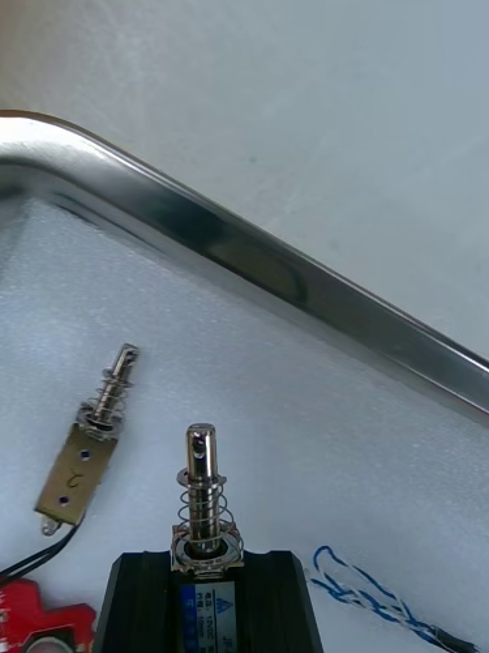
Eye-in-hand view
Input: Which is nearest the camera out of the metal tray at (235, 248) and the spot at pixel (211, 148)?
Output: The metal tray at (235, 248).
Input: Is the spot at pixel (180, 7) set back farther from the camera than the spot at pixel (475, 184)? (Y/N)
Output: N.
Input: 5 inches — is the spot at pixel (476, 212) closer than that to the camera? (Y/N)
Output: N.
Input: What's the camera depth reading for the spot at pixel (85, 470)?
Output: ~5.5 inches.
